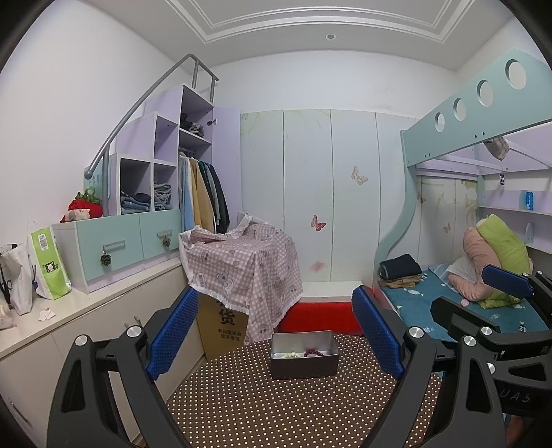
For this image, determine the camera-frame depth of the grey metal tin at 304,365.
375 millimetres
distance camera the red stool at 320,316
1449 millimetres
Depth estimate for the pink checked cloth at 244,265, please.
1039 millimetres
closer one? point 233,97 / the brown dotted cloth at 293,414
the brown dotted cloth at 293,414
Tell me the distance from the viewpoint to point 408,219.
1551 millimetres
